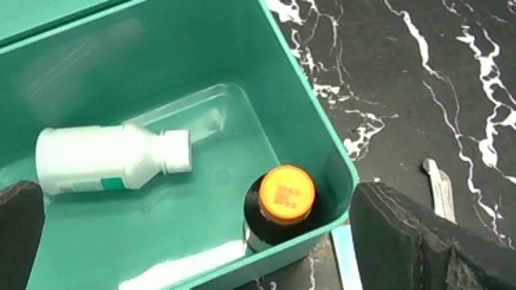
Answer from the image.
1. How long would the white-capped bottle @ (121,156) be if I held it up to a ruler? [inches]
4.0
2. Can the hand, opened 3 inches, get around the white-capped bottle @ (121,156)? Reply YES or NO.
YES.
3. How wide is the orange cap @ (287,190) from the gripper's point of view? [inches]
1.1
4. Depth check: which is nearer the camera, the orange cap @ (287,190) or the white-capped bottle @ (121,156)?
orange cap
